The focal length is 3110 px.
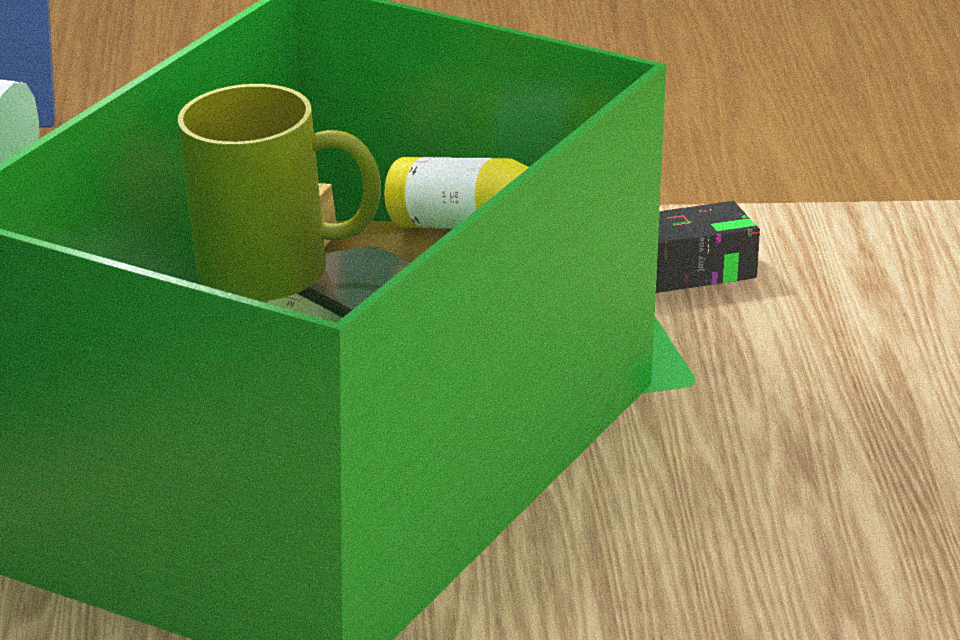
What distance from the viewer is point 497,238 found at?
5.576 feet

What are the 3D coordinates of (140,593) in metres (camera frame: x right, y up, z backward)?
(-0.186, -0.150, -1.708)

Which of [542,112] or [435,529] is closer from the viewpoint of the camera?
[435,529]

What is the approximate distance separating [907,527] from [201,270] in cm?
44.0

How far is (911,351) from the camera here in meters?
2.00

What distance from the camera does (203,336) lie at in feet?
5.27

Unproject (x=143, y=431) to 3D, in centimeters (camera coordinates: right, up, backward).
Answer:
(-17.9, -5.9, -165.5)

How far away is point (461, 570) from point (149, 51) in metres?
2.63

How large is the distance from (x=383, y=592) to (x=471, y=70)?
1.268 ft

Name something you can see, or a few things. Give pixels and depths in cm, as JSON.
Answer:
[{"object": "mug", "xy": [262, 190], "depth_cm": 177.8}]

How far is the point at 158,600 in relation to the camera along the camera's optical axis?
1703mm

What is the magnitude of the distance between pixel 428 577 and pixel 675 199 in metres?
2.23

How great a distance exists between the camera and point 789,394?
1950mm

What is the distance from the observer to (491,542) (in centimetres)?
179.4

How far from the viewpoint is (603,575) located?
5.794ft

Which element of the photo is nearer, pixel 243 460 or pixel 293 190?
pixel 243 460

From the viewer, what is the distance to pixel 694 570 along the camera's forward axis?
1.77 m

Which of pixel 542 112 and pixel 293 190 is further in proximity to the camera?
pixel 542 112
